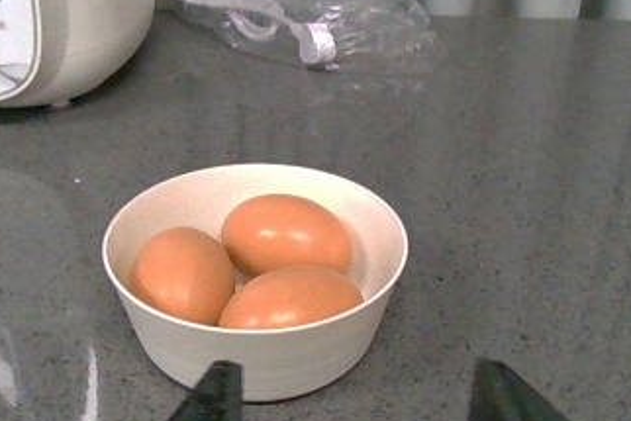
Does the extended centerline of the gripper come within 0.05 metres of the bowl seen at (287, 363)? (yes/no)
no
By how much, and which way, is the egg seen at (287, 296) off to the side of the gripper?
left 0.005 metres
how far till the fingertips are even with the egg seen at (287, 296)
0.152 metres
